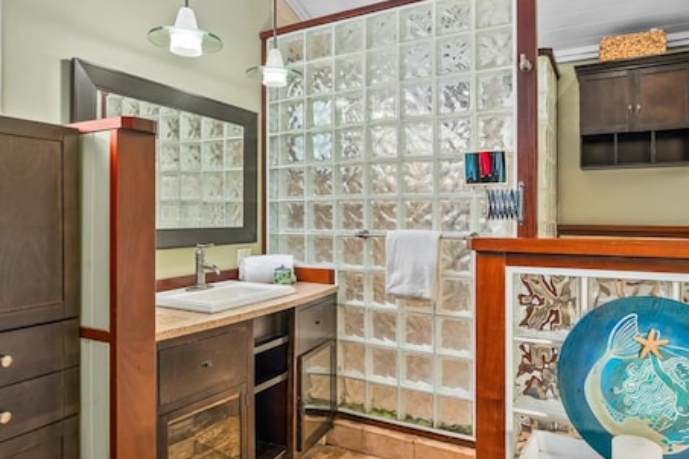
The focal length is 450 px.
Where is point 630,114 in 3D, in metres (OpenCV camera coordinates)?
(1.98, -0.79, 3.06)

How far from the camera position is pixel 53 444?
134 cm

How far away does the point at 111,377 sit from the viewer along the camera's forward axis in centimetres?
135

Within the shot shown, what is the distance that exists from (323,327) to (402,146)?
1.04 meters

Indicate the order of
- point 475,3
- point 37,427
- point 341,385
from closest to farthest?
point 37,427, point 475,3, point 341,385

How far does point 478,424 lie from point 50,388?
119 cm

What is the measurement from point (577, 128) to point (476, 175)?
1865 millimetres

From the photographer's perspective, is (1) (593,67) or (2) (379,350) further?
(1) (593,67)

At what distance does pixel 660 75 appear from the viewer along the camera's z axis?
117 inches

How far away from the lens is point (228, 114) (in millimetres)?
2550

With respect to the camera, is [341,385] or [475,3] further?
[341,385]

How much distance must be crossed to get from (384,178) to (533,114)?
78 cm

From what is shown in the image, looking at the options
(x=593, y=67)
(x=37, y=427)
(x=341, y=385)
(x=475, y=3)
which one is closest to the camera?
(x=37, y=427)

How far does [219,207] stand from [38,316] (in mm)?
1229

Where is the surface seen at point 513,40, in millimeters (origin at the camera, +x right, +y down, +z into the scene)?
(773, -860, 2062)

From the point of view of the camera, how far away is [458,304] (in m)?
2.19

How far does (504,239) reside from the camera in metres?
1.00

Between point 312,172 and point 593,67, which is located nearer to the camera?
point 312,172

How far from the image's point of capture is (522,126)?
2.02 meters

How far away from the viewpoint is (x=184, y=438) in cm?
164

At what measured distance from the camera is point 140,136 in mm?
1421

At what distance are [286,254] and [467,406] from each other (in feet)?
4.25

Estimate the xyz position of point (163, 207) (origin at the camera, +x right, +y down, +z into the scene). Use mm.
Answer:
(-840, -99, 2187)
